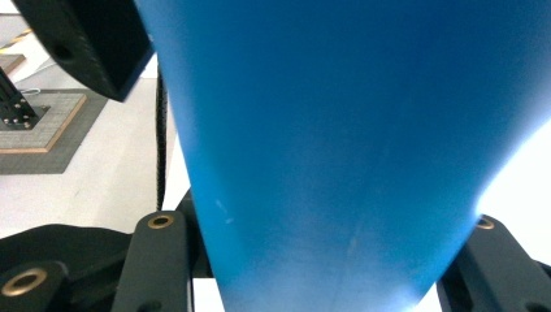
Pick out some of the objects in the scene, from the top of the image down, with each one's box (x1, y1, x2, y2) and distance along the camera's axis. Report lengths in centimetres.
- gray cutting mat: [0, 90, 108, 174]; 104.9 cm
- wooden board: [0, 94, 87, 153]; 117.8 cm

